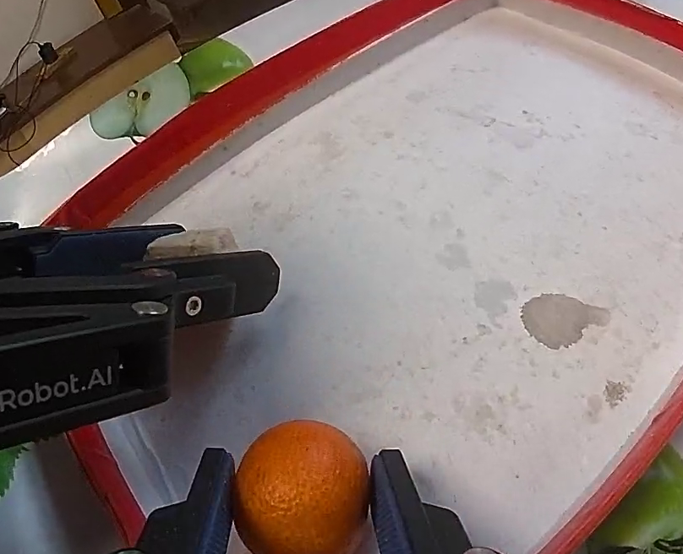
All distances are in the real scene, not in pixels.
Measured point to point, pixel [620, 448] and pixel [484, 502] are 4cm apart.
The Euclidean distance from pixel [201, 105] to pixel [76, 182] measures 8cm.
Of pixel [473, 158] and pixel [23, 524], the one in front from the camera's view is pixel [23, 524].
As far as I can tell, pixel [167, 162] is 21cm from the camera.
